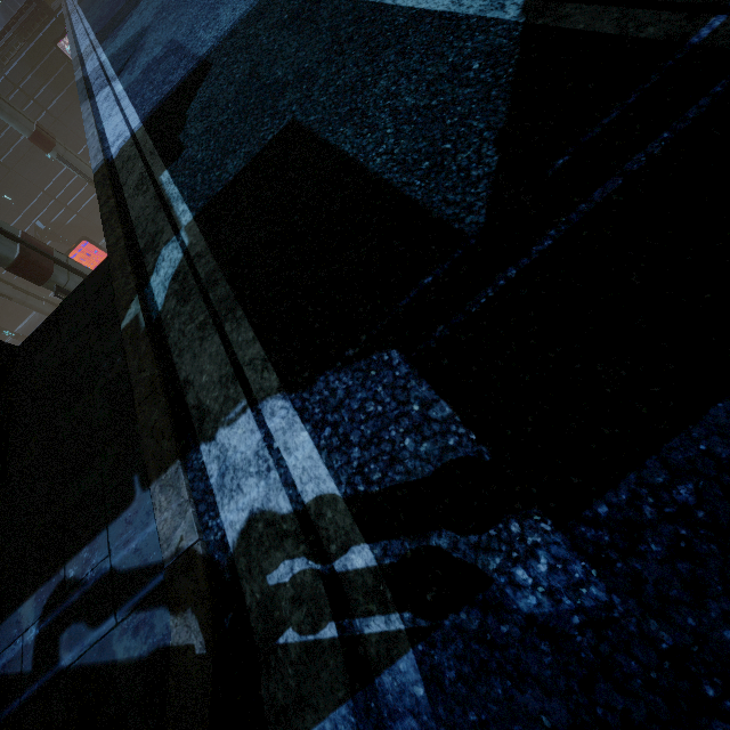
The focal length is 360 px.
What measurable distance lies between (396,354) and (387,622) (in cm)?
118

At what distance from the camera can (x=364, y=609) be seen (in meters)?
1.50

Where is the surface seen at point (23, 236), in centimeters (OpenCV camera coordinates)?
(-1301, -489, 1390)

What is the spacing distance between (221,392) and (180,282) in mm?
1398

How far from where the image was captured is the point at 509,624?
4.18 ft

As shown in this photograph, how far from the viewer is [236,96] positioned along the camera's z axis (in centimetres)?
433

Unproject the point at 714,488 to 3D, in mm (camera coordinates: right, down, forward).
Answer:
(1123, 398, 1173)

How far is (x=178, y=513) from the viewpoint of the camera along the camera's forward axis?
214 cm

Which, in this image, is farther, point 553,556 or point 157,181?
point 157,181

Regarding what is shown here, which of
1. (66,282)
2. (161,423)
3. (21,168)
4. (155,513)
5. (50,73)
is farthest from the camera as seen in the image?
(21,168)

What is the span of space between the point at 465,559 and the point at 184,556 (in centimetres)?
153

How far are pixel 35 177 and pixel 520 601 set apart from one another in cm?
4702

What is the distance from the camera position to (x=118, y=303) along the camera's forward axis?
358 cm

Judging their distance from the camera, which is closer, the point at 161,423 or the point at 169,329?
the point at 161,423

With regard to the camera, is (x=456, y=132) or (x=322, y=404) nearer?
(x=322, y=404)

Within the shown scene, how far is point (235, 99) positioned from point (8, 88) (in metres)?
40.3

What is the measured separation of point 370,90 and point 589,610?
366cm

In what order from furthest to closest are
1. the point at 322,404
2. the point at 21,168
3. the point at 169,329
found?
the point at 21,168
the point at 169,329
the point at 322,404

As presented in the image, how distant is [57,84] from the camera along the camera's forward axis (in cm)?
2970

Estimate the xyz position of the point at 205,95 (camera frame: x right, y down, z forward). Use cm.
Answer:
(-211, -357, 483)

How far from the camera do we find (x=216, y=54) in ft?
17.5

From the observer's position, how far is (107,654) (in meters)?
2.01

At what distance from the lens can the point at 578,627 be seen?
1.19 m
